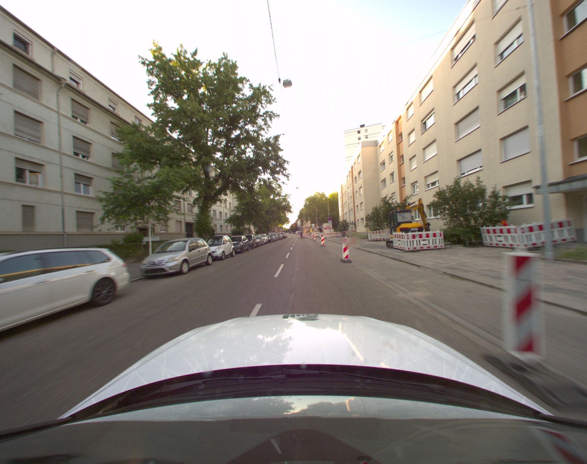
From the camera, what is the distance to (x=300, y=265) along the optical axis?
1018 cm

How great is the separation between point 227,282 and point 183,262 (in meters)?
3.40

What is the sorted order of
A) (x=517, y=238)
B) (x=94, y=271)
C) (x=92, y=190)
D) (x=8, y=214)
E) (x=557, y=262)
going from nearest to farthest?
(x=94, y=271) → (x=557, y=262) → (x=517, y=238) → (x=8, y=214) → (x=92, y=190)

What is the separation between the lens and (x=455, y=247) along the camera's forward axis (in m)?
12.5

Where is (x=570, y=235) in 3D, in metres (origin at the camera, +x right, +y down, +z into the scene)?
(11.92, 0.20, 9.58)

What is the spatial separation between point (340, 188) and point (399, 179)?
135 ft

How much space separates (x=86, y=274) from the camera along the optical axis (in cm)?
486

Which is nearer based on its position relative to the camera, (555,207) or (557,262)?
(557,262)

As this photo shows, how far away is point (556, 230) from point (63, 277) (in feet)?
57.2

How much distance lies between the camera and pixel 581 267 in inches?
239

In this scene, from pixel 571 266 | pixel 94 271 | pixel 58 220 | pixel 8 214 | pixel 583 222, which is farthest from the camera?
pixel 58 220

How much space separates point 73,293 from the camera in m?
4.53

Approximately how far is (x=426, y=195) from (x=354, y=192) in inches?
951

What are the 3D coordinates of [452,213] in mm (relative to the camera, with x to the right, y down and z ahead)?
(9022, -956, 12773)

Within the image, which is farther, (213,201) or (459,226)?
(213,201)

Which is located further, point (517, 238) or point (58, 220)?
point (58, 220)

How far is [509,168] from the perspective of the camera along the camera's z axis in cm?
1227

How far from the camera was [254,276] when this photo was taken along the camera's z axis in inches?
306

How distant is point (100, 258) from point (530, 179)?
17829mm

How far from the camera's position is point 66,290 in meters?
4.37

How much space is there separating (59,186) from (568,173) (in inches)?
1202

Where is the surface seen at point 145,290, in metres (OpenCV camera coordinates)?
(-4.50, 1.75, 6.49)

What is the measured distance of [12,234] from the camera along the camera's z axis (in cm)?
1359
